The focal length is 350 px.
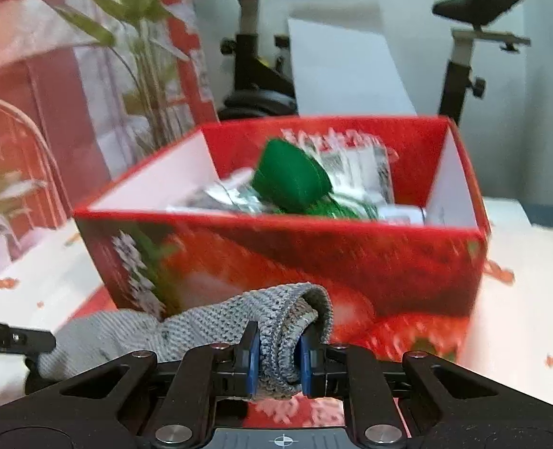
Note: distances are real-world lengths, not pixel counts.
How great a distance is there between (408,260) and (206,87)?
2.882 feet

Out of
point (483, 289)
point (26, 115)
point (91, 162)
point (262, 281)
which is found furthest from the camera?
point (91, 162)

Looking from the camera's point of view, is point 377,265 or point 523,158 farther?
point 523,158

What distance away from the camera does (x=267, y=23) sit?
112.4 centimetres

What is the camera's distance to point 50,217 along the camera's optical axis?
566 mm

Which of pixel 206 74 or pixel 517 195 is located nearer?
pixel 206 74

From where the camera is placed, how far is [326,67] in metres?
0.913

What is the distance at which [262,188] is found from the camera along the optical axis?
1.050 feet

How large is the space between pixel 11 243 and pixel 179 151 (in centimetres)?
37.0

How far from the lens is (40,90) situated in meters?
0.505

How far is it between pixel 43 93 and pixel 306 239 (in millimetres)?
594

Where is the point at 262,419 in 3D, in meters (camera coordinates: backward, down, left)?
(-0.210, 0.128, 0.009)

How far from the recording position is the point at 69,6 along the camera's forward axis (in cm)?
51.0

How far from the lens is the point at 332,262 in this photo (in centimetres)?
19.7

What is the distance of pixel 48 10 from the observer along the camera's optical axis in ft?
1.544

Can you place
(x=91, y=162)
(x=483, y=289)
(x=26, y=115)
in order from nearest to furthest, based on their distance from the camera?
(x=483, y=289) < (x=26, y=115) < (x=91, y=162)

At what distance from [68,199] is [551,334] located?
2.460ft

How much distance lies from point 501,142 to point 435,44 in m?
0.399

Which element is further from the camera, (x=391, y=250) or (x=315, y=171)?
(x=315, y=171)

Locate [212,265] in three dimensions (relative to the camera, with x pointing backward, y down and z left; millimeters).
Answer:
(-234, 27, 43)

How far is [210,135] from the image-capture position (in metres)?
0.449

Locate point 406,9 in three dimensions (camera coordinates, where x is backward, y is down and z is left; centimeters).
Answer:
(-94.0, -69.8, -41.4)

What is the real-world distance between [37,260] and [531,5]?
133.3 centimetres
